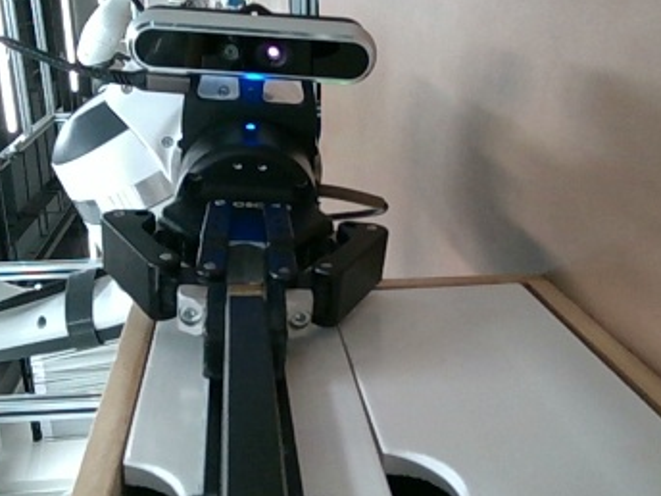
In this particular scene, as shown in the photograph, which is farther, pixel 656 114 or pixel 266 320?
pixel 656 114

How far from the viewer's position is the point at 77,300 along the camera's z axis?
534 mm

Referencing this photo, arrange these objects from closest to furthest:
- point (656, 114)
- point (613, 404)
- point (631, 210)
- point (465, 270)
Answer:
1. point (613, 404)
2. point (656, 114)
3. point (631, 210)
4. point (465, 270)

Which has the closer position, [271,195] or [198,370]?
[198,370]

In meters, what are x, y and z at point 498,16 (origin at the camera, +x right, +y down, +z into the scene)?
(0.098, -0.136, 0.442)

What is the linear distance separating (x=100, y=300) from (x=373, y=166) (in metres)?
0.377

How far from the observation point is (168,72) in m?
0.359

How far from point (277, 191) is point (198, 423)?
14.1cm

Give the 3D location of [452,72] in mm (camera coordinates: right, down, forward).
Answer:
(86, -124, 530)

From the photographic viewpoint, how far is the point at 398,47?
690mm

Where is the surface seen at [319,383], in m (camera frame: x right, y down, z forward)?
(-0.004, 0.049, 0.265)

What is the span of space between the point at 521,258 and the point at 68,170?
0.293m

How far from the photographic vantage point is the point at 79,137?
0.488 metres

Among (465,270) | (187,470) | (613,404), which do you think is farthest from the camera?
(465,270)

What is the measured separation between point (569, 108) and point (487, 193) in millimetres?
120

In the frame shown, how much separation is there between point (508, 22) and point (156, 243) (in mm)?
244

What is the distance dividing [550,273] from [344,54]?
15.2cm

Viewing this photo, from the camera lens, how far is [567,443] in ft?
0.786

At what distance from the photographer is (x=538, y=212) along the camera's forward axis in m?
0.395

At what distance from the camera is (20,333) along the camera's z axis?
1.713 feet

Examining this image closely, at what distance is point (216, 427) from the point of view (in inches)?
8.91

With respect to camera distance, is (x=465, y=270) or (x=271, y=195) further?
(x=465, y=270)

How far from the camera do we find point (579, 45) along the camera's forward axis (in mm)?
343
